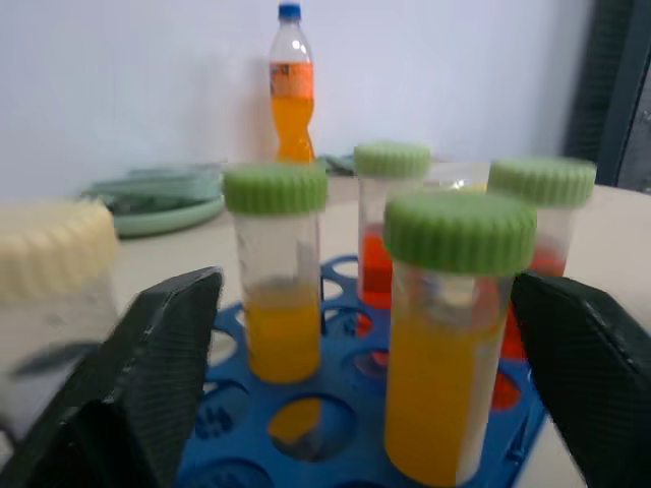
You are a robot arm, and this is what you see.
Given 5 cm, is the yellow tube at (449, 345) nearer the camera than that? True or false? False
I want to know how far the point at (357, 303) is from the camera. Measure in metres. The point at (357, 303) sits about 0.196 m away.
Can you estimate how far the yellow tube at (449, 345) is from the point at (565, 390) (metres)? Somewhere around 0.024 m.
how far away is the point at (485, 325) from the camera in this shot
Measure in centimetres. Approximately 8.9 cm.
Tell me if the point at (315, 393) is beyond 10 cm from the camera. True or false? True
